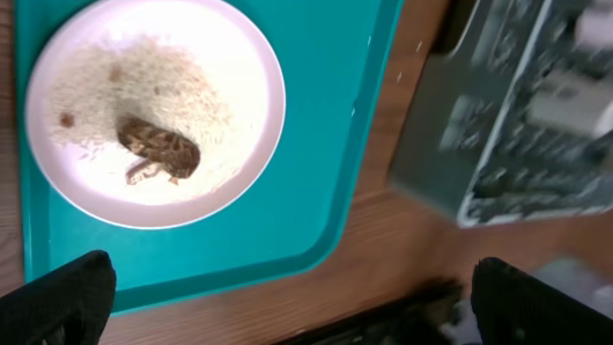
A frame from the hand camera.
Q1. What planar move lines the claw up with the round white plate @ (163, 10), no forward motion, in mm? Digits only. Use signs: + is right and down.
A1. (-91, -37)

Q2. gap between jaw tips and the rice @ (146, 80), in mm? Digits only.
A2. 213

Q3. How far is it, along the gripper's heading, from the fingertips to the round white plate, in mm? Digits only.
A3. 199

